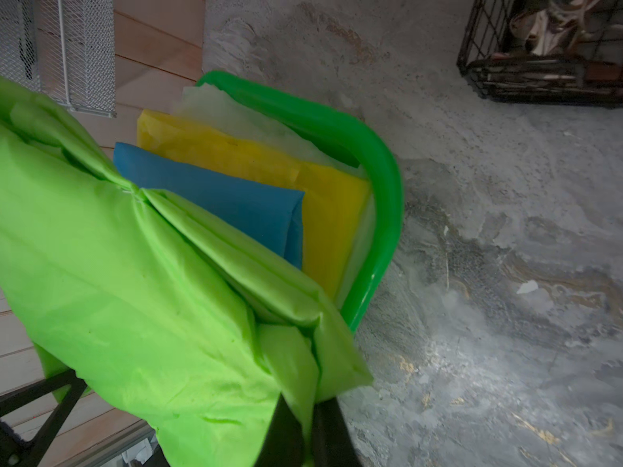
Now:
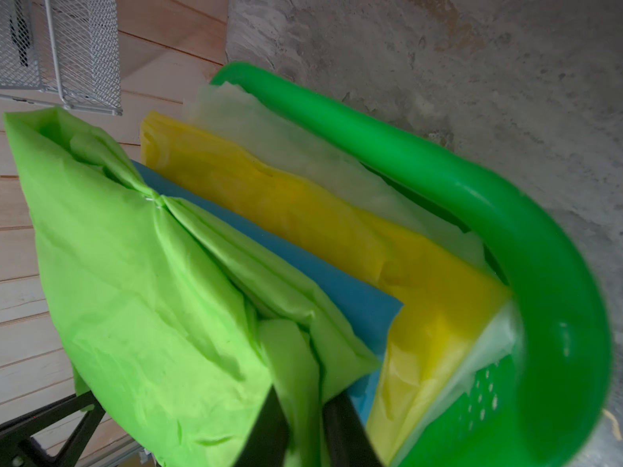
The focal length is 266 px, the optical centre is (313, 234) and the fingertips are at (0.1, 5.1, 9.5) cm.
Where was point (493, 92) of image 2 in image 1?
[384, 89]
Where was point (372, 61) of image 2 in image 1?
[312, 73]
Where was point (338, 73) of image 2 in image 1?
[289, 82]
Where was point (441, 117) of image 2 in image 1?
[357, 108]
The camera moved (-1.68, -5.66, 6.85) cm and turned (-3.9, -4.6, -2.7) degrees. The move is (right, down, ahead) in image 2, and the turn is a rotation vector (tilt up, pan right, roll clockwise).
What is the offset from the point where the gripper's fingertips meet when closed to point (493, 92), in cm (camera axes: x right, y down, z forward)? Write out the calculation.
Match in image 1: (384, 89)
Lens distortion: small
Corrected for the turn = (384, 89) rotated by (3.9, 4.6, 2.7) degrees = (419, 65)
Parallax in x = 419 − 493 = -74 px
Pixels from centre = 419 − 313 = 106 px
Depth = (focal length × move right − pixels from centre × move ahead) ÷ parallax = (266 × (-1.68) − 106 × 6.85) ÷ (-74) = (-446.88 − 726.1) ÷ (-74) = -1172.98 ÷ (-74) = 15.9 cm
Right of the camera ≈ 10.9 cm
Down from the camera ≈ -8.0 cm
Offset = (right, down, depth) − fingertips = (10.9, -8.0, 15.9) − (0.1, 5.1, 9.5) = (10.8, -13.1, 6.4) cm
Would closing now pinch that exact spot? no
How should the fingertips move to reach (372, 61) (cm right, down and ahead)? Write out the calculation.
Match in image 1: (312, 73)
Lens distortion: small
Corrected for the turn = (312, 73) rotated by (3.9, 4.6, 2.7) degrees = (342, 47)
Parallax in x = 342 − 372 = -30 px
Pixels from centre = 342 − 313 = 29 px
Depth = (focal length × move right − pixels from centre × move ahead) ÷ parallax = (266 × (-1.68) − 29 × 6.85) ÷ (-30) = (-446.88 − 198.65) ÷ (-30) = -645.53 ÷ (-30) = 21.5 cm
Right of the camera ≈ 4.8 cm
Down from the camera ≈ -13.1 cm
Offset = (right, down, depth) − fingertips = (4.8, -13.1, 21.5) − (0.1, 5.1, 9.5) = (4.7, -18.2, 12.0) cm
Would closing now pinch that exact spot? no
